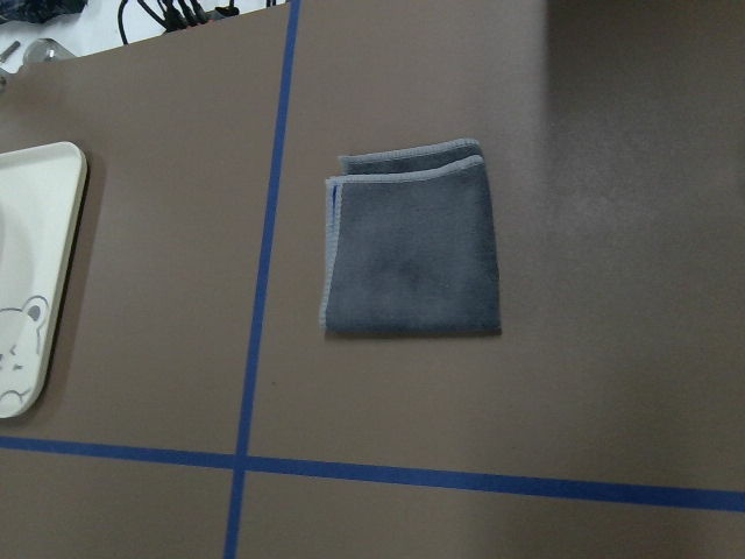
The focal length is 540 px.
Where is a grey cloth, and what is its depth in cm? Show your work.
Position in the image: (410, 235)
Opposite edges: (406, 150), (410, 332)
Size in the image = √((410 − 406)² + (332 − 150)²) = 182 px
Physical size ≈ 13.5 cm
Distance from the camera = focal length × physical size ÷ size in the image = 540 × 13.5 ÷ 182 = 40.1 cm
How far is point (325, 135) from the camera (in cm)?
43.4
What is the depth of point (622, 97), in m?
0.356
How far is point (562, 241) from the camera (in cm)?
34.6
